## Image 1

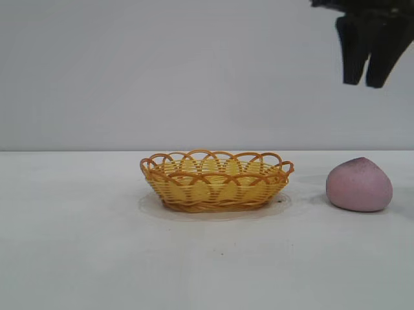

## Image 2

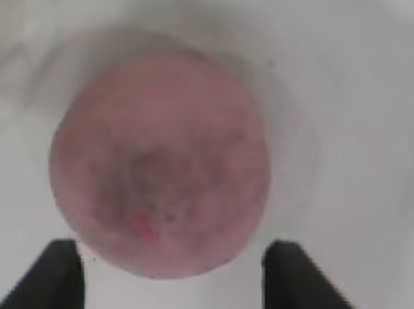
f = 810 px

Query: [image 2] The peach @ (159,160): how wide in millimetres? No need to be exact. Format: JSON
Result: {"result_mm": 61}
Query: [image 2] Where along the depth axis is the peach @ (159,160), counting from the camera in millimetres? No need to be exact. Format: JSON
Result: {"result_mm": 207}
